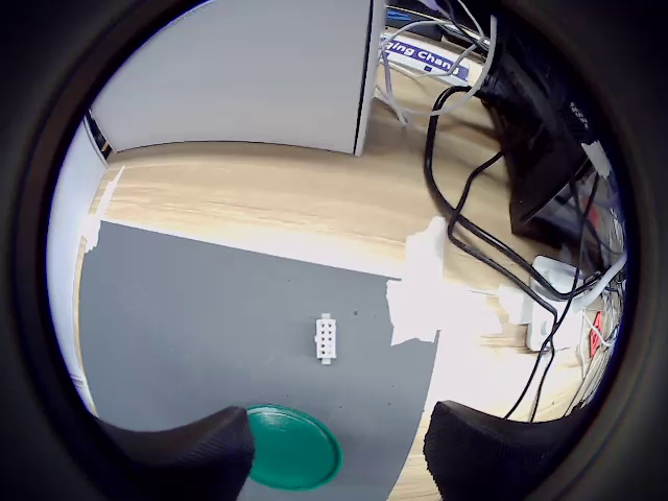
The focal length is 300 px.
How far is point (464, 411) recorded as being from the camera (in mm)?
64

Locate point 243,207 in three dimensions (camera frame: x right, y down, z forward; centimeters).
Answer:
(-7.1, -3.9, 21.2)

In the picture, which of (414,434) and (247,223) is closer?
(414,434)

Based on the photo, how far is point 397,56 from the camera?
278 millimetres

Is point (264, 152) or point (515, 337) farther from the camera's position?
point (264, 152)

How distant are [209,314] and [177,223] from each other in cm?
8.3

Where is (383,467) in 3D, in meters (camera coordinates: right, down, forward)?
(0.034, 0.153, 0.152)

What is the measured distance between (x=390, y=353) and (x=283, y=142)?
7.23 inches

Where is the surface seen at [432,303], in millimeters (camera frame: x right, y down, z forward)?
(65, 30, 192)

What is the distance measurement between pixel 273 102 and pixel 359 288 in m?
0.147

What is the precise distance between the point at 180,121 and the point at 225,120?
2.19 inches

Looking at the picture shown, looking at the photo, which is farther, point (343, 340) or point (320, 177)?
point (320, 177)

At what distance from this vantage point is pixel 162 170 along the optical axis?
0.225 metres

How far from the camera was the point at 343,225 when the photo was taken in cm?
20.8

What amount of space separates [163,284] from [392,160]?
21.2cm

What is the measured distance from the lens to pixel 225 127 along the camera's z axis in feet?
0.698

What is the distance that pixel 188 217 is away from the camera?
20.9 centimetres

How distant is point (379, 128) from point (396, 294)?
0.148 m

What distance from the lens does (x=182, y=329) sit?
182mm

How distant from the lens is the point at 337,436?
16.2cm

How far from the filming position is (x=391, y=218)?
8.32 inches
